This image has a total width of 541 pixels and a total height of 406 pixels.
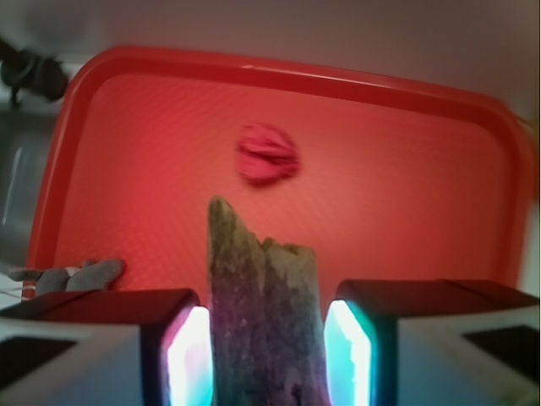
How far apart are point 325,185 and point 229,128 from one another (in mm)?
95

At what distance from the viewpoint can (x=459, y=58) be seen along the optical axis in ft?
0.65

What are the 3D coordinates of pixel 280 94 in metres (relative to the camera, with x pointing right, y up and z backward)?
(0.020, 0.096, -0.236)

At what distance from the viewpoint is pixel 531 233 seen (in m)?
0.21

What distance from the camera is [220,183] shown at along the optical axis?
0.776 feet

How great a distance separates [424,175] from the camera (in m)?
0.22

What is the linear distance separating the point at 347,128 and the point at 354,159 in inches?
1.03

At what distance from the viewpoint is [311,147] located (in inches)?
9.07

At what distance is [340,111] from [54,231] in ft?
0.90

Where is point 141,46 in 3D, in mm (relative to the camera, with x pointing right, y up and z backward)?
(-104, 145, -243)

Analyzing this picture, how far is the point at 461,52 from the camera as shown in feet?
0.64

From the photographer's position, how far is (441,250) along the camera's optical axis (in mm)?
213

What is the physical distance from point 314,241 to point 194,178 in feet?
0.37

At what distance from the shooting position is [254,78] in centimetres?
23.4

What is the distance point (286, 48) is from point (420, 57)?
0.10 m

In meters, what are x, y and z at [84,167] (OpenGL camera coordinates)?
(-0.161, 0.036, -0.252)

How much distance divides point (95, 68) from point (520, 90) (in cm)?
37.0

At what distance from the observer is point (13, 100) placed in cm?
27.8
